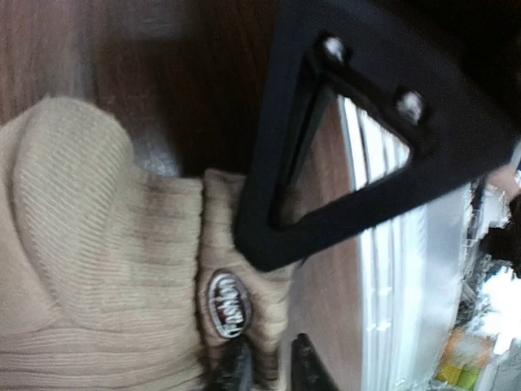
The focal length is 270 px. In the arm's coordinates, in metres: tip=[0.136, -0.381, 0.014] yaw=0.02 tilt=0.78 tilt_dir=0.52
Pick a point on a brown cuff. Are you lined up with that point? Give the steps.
Brown cuff: at (241, 299)
Spot straight below the gripper: (270, 345)
Error right in the image ~ -0.011 m
Error up in the image ~ 0.022 m
Image right, in the arm's axes = (cos(yaw), sin(yaw)) = (cos(0.02), sin(0.02)) = (1.000, 0.020)
Image up, in the arm's axes = (-sin(yaw), cos(yaw)) = (-0.020, 1.000)
Move = error right * image right + error up * image up = -0.011 * (1.000, 0.020) + 0.022 * (-0.020, 1.000) = (-0.011, 0.022) m
Target = tip + move = (0.136, -0.381) + (-0.011, 0.022) = (0.125, -0.359) m
Distance to move = sqrt((-0.011)**2 + 0.022**2) = 0.025 m
Lined up (within 0.02 m)? 0.025 >= 0.02, so no
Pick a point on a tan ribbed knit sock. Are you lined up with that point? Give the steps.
Tan ribbed knit sock: at (100, 234)
Spot straight below the gripper: (270, 345)
Error right in the image ~ -0.052 m
Error up in the image ~ 0.047 m
Image right, in the arm's axes = (cos(yaw), sin(yaw)) = (cos(0.02), sin(0.02)) = (1.000, 0.020)
Image up, in the arm's axes = (-sin(yaw), cos(yaw)) = (-0.020, 1.000)
Move = error right * image right + error up * image up = -0.052 * (1.000, 0.020) + 0.047 * (-0.020, 1.000) = (-0.053, 0.046) m
Target = tip + move = (0.136, -0.381) + (-0.053, 0.046) = (0.083, -0.335) m
Distance to move = sqrt((-0.053)**2 + 0.046**2) = 0.070 m
Lined up (within 0.02 m)? 0.070 >= 0.02, so no
